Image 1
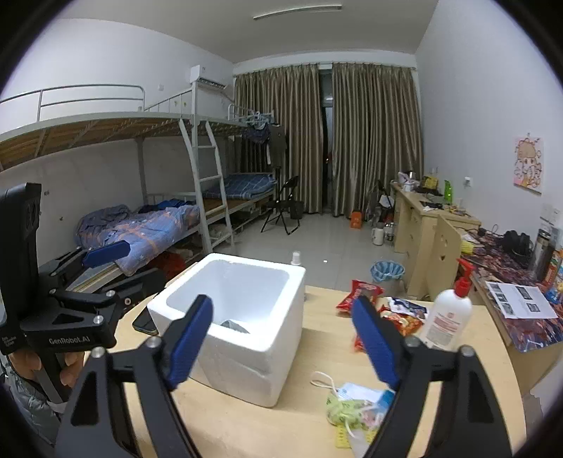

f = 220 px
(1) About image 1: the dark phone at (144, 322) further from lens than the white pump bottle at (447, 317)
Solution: yes
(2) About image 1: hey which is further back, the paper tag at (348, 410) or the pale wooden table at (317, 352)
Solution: the pale wooden table
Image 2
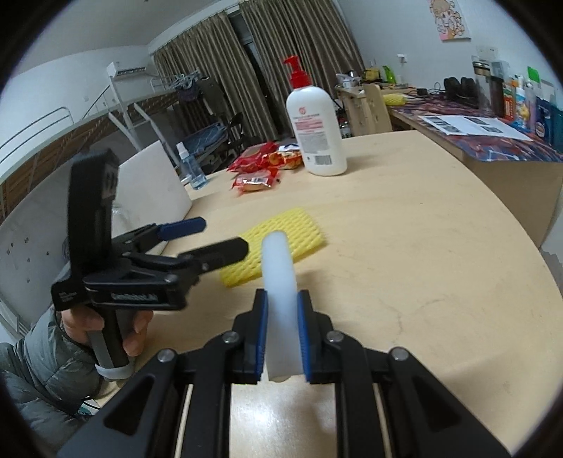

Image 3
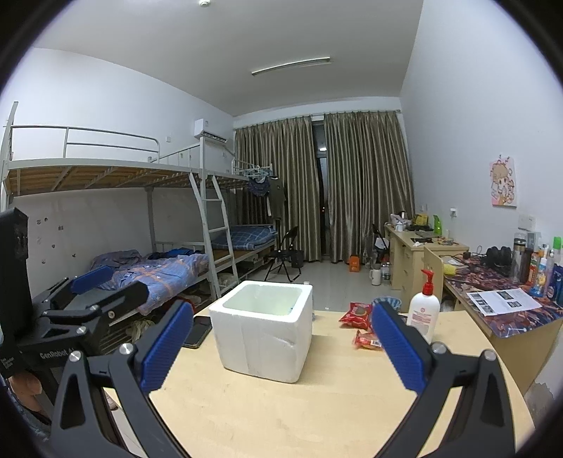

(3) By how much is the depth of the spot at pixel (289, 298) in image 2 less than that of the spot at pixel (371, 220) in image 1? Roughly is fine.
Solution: 299 cm
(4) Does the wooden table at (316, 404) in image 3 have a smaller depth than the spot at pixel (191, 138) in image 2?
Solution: yes
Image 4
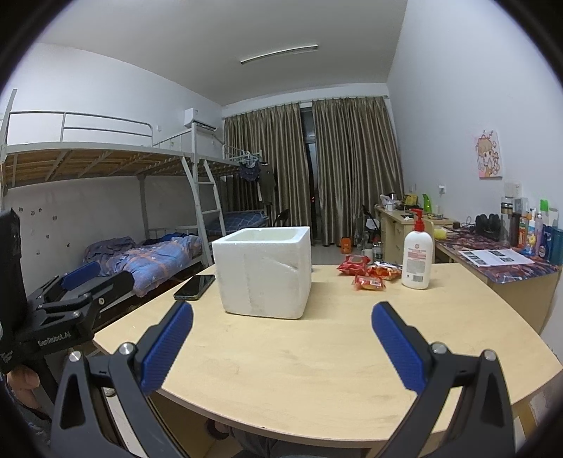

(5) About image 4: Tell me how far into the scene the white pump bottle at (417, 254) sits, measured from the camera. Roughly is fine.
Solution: 44 cm
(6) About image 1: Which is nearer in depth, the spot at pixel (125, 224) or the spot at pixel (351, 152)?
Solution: the spot at pixel (125, 224)
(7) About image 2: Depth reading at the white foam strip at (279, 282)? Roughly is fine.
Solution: 13 cm
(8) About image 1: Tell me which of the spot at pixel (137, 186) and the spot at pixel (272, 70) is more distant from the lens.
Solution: the spot at pixel (272, 70)
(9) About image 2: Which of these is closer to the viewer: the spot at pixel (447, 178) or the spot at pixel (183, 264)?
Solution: the spot at pixel (183, 264)
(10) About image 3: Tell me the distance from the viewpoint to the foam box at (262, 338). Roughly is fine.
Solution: 36 cm
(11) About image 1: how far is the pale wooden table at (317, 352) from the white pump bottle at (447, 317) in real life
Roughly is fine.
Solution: 24 cm
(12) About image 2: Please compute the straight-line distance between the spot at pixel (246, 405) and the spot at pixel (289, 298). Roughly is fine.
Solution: 9 cm
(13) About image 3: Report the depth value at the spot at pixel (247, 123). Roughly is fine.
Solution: 393 cm
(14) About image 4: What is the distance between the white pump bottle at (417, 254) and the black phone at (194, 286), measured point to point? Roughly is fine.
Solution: 59 cm
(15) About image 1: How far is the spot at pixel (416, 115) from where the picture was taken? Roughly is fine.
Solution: 246 cm
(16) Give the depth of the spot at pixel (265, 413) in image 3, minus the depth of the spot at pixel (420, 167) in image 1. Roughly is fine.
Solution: -244 cm
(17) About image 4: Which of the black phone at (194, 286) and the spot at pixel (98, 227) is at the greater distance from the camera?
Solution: the spot at pixel (98, 227)
